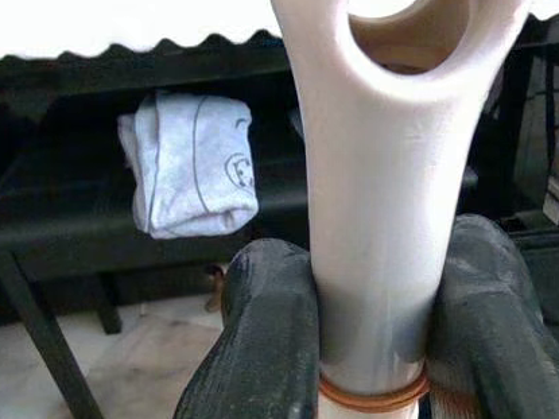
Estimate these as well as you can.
(1) the depth at the spot at pixel (352, 148), in centimetres?
Solution: 6.5 centimetres
(2) The spot at pixel (445, 94) and the spot at pixel (20, 191): which one is nearer to the camera?
Solution: the spot at pixel (445, 94)
(3) I want the one farther from the camera, the spot at pixel (330, 131) or the spot at pixel (274, 156).
Solution: the spot at pixel (274, 156)
(4) At what distance from the camera does the spot at pixel (340, 193) appear, in centimetres?
Solution: 7.0 centimetres
(5) Distance from the spot at pixel (330, 131) to the spot at pixel (352, 148), in centimetres?
Solution: 0.3 centimetres
